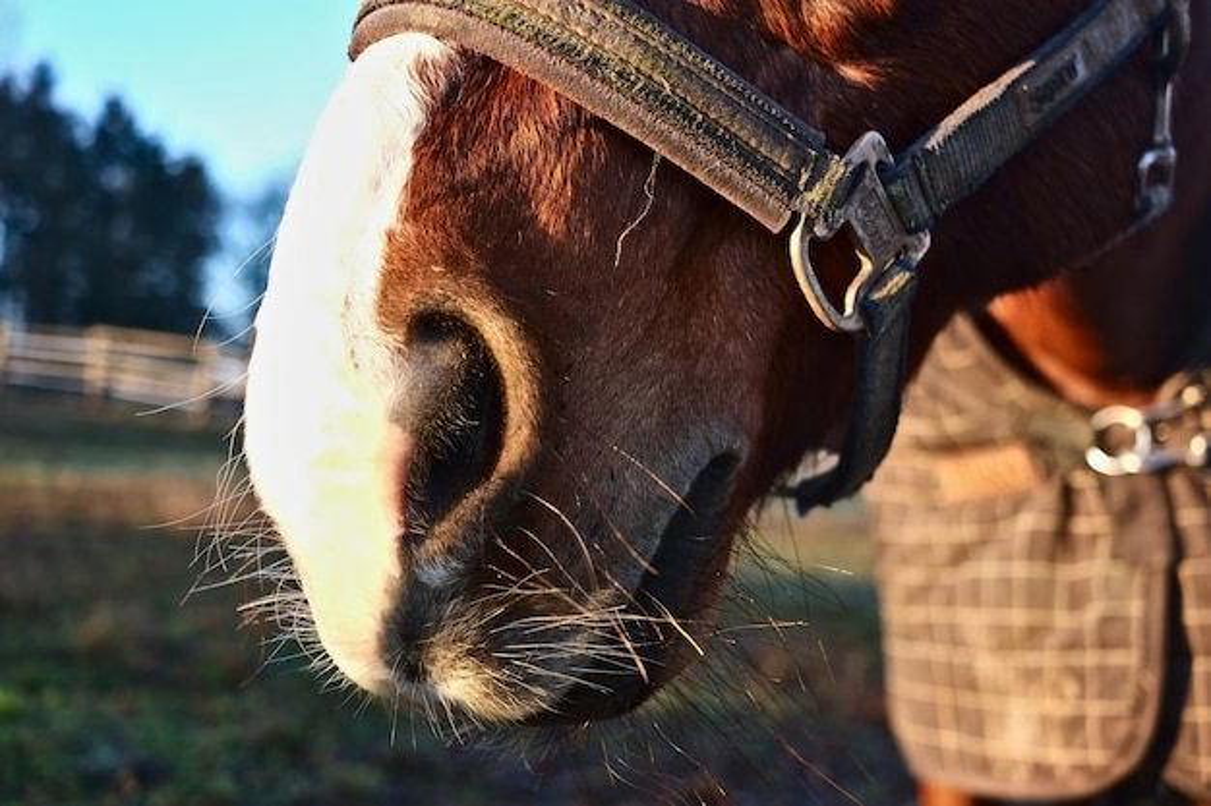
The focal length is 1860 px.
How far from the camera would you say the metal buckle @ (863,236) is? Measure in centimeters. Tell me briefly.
The camera is separated from the metal buckle @ (863,236) by 67.2 cm.

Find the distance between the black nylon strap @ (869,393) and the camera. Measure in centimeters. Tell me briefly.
Relative to the camera, the black nylon strap @ (869,393) sits at a depth of 71.8 cm.

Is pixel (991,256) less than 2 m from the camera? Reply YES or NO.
YES

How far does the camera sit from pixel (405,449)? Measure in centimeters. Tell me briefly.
Pixel (405,449) appears at a camera distance of 59.2 cm.

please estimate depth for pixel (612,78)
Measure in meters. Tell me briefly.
Pixel (612,78) is at a depth of 0.623 m.

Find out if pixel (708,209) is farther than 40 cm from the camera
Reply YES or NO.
YES

